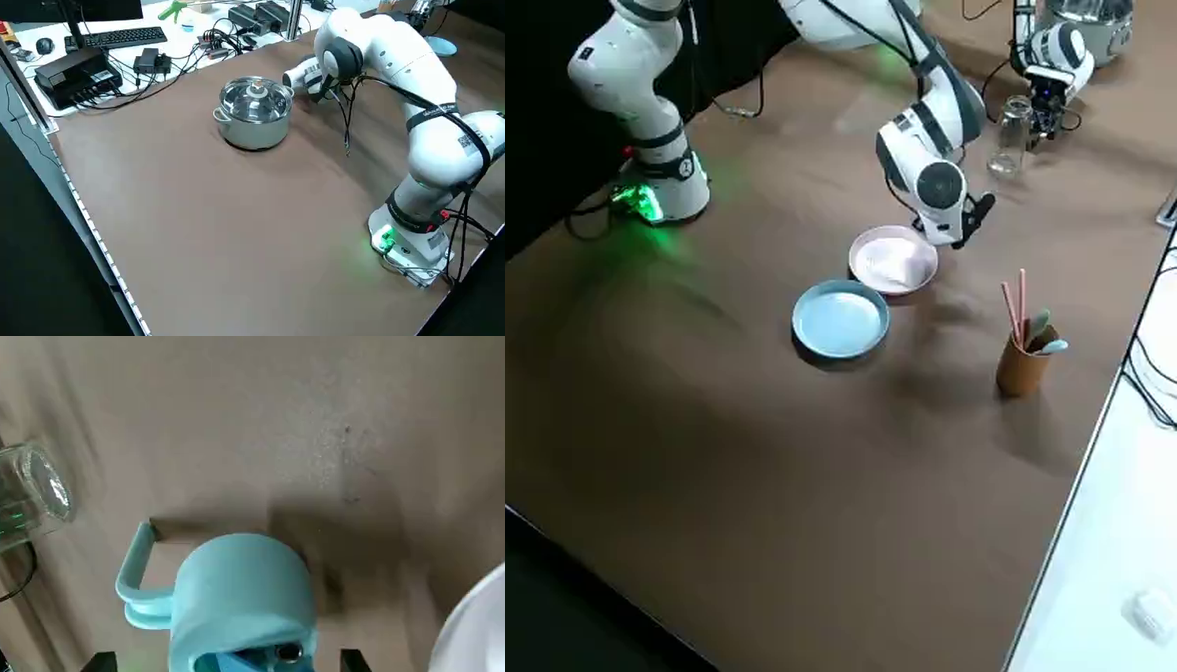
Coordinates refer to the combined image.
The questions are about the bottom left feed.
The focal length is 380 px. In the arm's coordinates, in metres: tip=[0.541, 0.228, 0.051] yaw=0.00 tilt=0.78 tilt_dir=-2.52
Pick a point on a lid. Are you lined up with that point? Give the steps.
Lid: pixel (241, 616)
Spot straight below the gripper: (231, 653)
Offset right in the picture: about 0.008 m
Offset up in the picture: about 0.027 m
Picture right, in the arm's axes = (cos(yaw), sin(yaw)) = (cos(0.00), sin(0.00)) = (1.000, 0.000)
Picture up, in the arm's axes = (-sin(yaw), cos(yaw)) = (0.000, 1.000)
Move = offset right * picture right + offset up * picture up = 0.008 * (1.000, 0.000) + 0.027 * (0.000, 1.000) = (0.008, 0.027) m
Goal = tip + move = (0.541, 0.228) + (0.008, 0.027) = (0.549, 0.255) m
Distance to move = sqrt(0.008^2 + 0.027^2) = 0.028 m
Lined up (within 0.02 m)? 0.028 >= 0.02, so no
